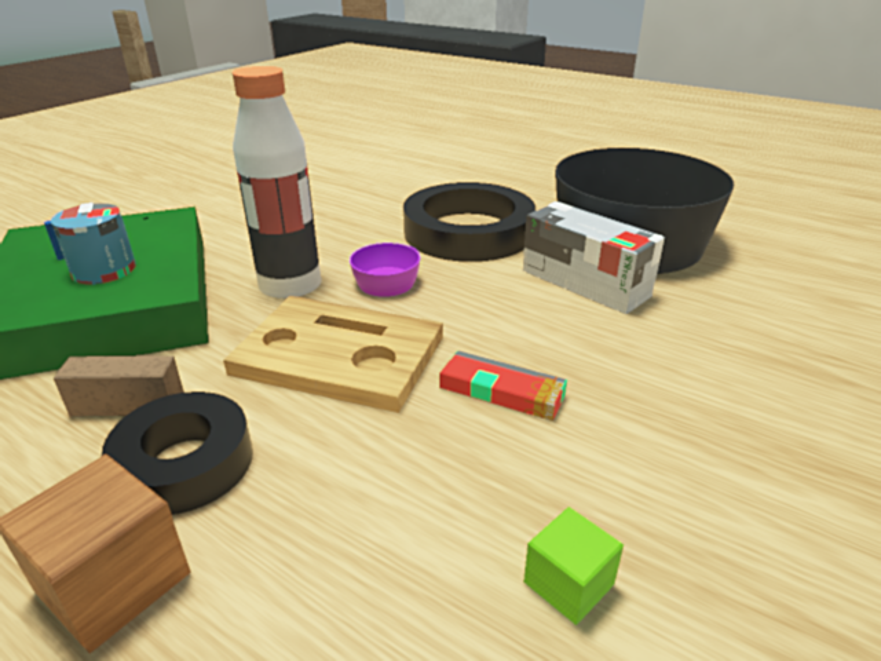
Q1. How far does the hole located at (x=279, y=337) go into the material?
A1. Approx. 0.8cm.

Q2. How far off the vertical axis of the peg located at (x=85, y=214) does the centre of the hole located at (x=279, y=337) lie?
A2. Approx. 13.2cm.

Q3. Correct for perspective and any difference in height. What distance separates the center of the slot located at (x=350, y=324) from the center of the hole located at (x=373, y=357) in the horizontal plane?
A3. Approx. 3.9cm.

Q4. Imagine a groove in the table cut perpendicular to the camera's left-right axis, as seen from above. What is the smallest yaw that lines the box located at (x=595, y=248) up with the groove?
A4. Approx. 45 degrees.

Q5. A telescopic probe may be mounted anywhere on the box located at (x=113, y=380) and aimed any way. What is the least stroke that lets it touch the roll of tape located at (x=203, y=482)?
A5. Approx. 0.7cm.

